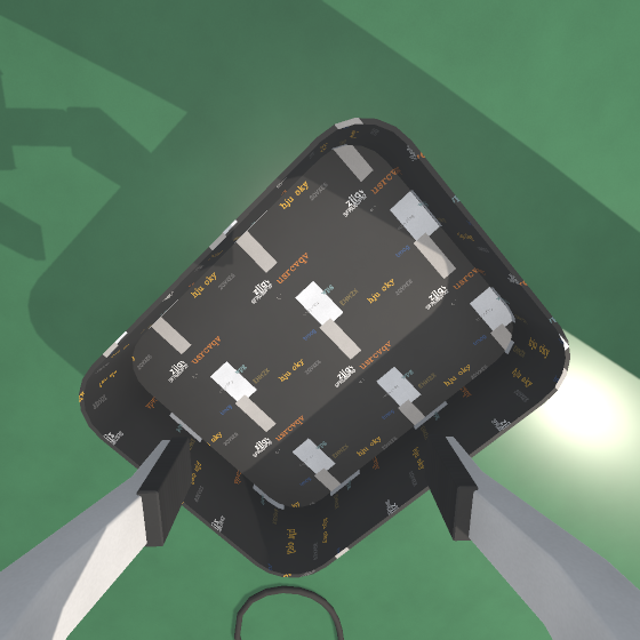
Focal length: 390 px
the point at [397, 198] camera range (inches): 9.8
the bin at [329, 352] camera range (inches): 10.9
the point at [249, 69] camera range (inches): 9.2
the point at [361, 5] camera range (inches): 8.9
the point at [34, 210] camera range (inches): 10.0
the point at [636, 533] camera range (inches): 12.7
